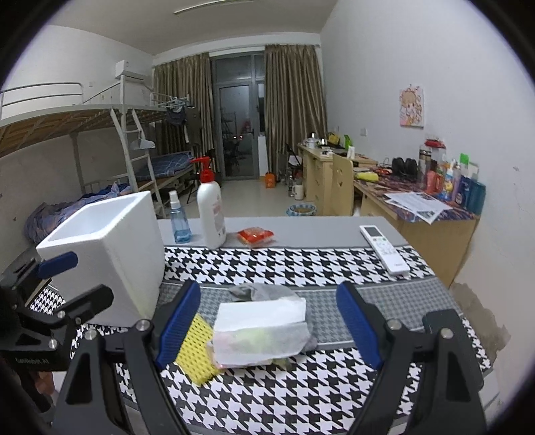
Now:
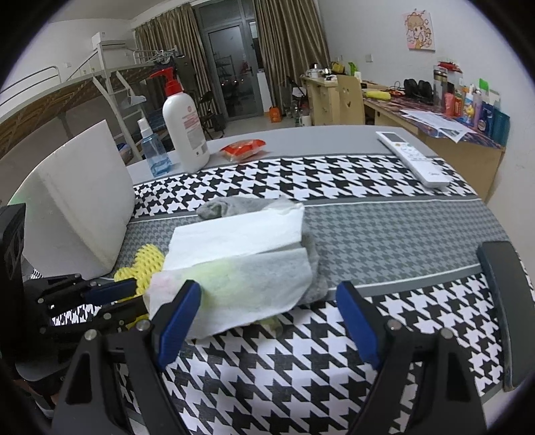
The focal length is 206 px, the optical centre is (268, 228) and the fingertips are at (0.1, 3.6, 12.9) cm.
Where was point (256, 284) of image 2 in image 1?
[280, 340]
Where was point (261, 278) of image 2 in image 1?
[282, 337]
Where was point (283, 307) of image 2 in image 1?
[293, 352]
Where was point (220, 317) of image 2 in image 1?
[257, 358]
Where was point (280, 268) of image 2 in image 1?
[293, 332]
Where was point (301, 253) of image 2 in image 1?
[304, 325]
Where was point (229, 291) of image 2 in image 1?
[264, 344]
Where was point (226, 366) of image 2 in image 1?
[256, 387]
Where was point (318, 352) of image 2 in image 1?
[311, 378]
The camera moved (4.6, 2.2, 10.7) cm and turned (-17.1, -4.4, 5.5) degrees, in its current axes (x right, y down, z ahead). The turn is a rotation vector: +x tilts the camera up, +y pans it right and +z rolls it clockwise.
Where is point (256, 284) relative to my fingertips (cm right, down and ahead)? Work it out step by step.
In image 1: (280, 340)
Lens distortion: too large to triangulate
Depth ≈ 12.0 cm
Right of the camera = (x − centre x) × depth / focal length = (256 − 268) × 12.0 / 206 = -0.7 cm
Down from the camera = (y − centre y) × depth / focal length = (284 − 228) × 12.0 / 206 = 3.3 cm
Offset = (right, down, depth) − fingertips = (-0.7, 3.3, 12.0) − (0.1, 3.6, 12.9) = (-0.8, -0.3, -0.9) cm
Between the fingers? yes
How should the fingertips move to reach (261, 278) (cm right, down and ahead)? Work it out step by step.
In image 1: (282, 337)
Lens distortion: too large to triangulate
Depth ≈ 12.0 cm
Right of the camera = (x − centre x) × depth / focal length = (261 − 268) × 12.0 / 206 = -0.4 cm
Down from the camera = (y − centre y) × depth / focal length = (278 − 228) × 12.0 / 206 = 2.9 cm
Offset = (right, down, depth) − fingertips = (-0.4, 2.9, 12.0) − (0.1, 3.6, 12.9) = (-0.5, -0.7, -0.9) cm
Between the fingers? yes
